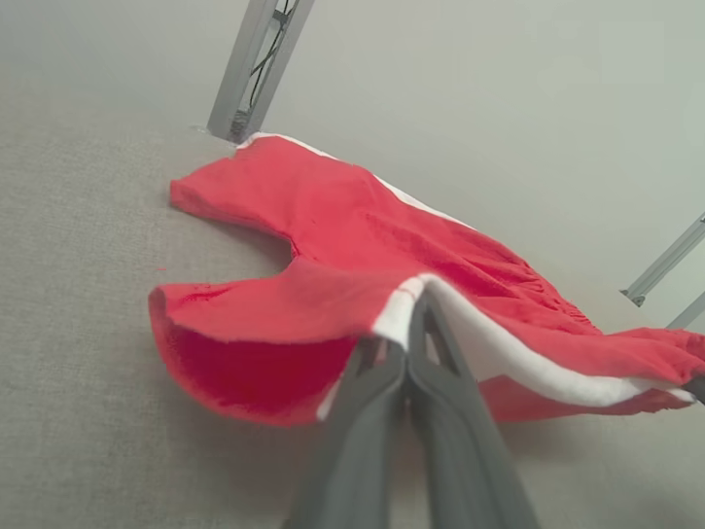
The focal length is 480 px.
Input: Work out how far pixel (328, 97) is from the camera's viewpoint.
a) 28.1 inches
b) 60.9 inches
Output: a) 28.1 inches
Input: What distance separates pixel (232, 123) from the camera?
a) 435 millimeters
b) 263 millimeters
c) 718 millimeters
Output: c) 718 millimeters
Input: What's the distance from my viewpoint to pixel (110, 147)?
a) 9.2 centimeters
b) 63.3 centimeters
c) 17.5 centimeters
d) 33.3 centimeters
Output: d) 33.3 centimeters
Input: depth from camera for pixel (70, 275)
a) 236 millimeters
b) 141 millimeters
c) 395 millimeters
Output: a) 236 millimeters
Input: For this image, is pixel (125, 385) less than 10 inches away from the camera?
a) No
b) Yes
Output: b) Yes
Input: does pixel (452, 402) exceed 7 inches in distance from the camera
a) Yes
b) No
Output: b) No
